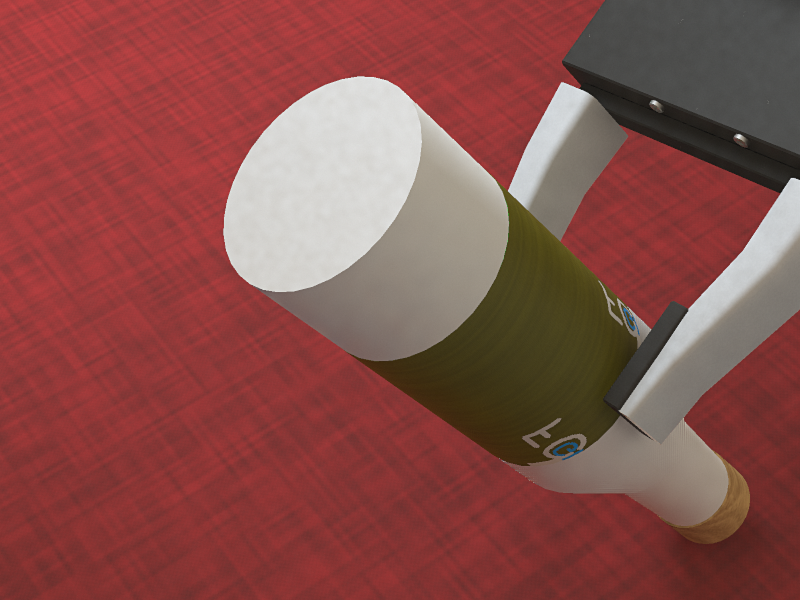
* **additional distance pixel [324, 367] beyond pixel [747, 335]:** 17.2 centimeters
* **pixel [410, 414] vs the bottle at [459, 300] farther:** pixel [410, 414]
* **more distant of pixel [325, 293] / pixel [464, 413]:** pixel [464, 413]
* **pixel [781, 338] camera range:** 58.0 centimeters
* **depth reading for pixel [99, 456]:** 55.6 centimeters
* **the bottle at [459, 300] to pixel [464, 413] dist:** 4.9 centimeters
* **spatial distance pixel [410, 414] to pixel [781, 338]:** 15.1 centimeters
